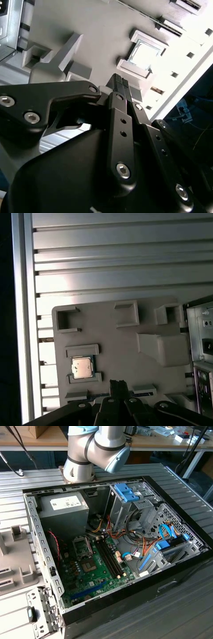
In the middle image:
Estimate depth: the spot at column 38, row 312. 31.0 cm.
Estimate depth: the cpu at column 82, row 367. 28.5 cm.
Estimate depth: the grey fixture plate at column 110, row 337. 30.2 cm.
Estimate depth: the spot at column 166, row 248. 32.0 cm.
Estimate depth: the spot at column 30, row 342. 30.7 cm.
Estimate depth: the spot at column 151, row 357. 30.2 cm.
